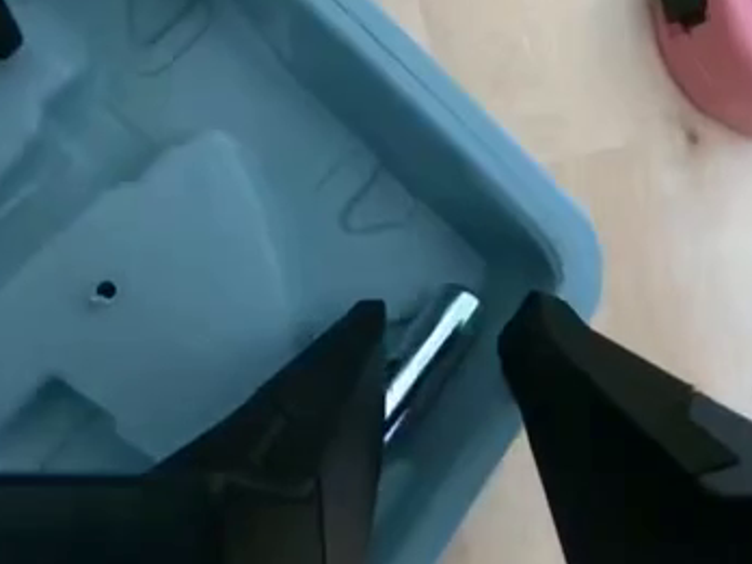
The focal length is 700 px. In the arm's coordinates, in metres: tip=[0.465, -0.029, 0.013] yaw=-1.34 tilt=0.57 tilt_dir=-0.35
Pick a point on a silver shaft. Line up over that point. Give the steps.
Silver shaft: pixel (439, 331)
Spot straight below the gripper: (442, 325)
Offset right in the picture ~ 0.000 m
Offset up in the picture ~ -0.001 m
Picture right, in the arm's axes = (cos(yaw), sin(yaw)) = (cos(-1.34), sin(-1.34)) = (0.229, -0.973)
Picture up, in the arm's axes = (-sin(yaw), cos(yaw)) = (0.973, 0.229)
Move = offset right * picture right + offset up * picture up = 0.000 * (0.229, -0.973) + (-0.001) * (0.973, 0.229) = (-0.001, 0.000) m
Target = tip + move = (0.465, -0.029) + (-0.001, 0.000) = (0.464, -0.029) m
Distance to move = sqrt((-0.001)**2 + 0.000**2) = 0.001 m
Lined up before moving (within 0.02 m)? 0.001 < 0.02, so yes
